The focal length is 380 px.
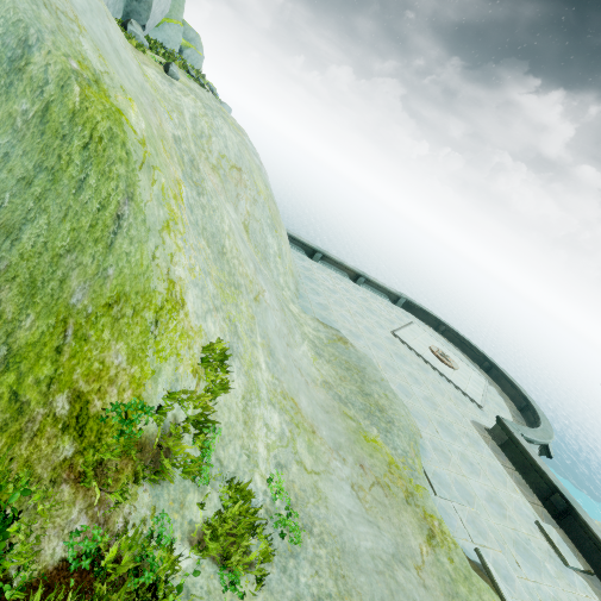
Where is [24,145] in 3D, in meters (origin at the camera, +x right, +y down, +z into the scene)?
(-2.93, -1.64, 3.73)

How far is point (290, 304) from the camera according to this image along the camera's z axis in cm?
1596

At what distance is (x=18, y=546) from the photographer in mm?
3639

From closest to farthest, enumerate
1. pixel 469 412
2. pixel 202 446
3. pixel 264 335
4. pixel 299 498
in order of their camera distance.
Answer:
pixel 202 446
pixel 299 498
pixel 264 335
pixel 469 412

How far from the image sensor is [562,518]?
48.6 ft

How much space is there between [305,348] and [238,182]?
22.3 feet

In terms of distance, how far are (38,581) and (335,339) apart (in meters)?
12.6

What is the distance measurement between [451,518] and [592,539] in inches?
255

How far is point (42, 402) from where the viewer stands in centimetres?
415

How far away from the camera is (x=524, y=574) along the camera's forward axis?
1113cm

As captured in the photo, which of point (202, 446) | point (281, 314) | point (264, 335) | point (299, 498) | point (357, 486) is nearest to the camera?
point (202, 446)

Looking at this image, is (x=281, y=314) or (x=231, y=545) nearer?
(x=231, y=545)

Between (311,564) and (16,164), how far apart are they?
712cm

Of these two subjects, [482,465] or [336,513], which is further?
[482,465]

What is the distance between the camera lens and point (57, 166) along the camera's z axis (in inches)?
154

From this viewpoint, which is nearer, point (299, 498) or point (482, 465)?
point (299, 498)

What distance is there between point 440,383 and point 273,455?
14406 millimetres

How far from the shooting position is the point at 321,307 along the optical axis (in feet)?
62.0

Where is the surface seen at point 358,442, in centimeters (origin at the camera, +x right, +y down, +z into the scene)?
(149, 365, 1040)

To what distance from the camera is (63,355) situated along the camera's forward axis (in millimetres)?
4294

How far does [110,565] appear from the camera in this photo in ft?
14.2

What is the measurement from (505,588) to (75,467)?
10502 mm

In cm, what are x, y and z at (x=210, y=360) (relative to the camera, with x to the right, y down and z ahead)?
(-158, 101, 659)
